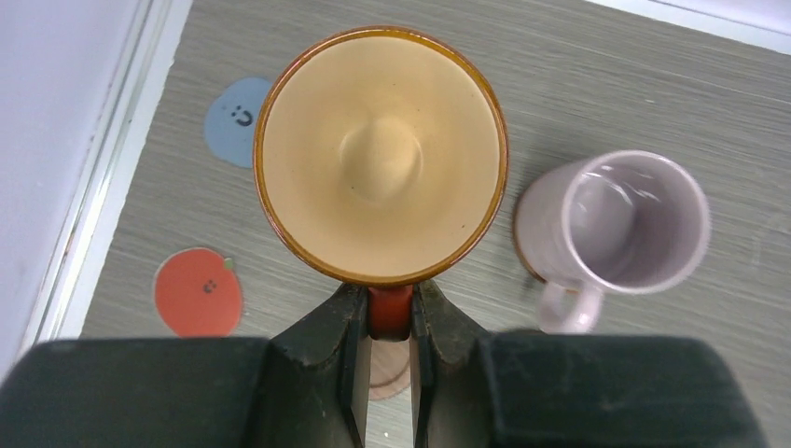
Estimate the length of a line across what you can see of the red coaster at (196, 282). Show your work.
Actual size ≈ 7.9 cm
Edge pixels: (154, 293), (239, 291)
Apparent size = √((239 − 154)² + (293 − 291)²) = 85 px
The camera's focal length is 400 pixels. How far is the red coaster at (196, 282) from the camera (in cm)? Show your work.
Depth = focal length × actual size / apparent size = 400 × 7.9 / 85 = 37.2 cm
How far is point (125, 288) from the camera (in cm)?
36.3
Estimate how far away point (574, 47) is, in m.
0.35
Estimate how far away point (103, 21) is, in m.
0.38
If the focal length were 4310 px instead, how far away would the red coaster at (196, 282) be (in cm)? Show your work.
Depth = focal length × actual size / apparent size = 4310 × 7.9 / 85 = 400.6 cm
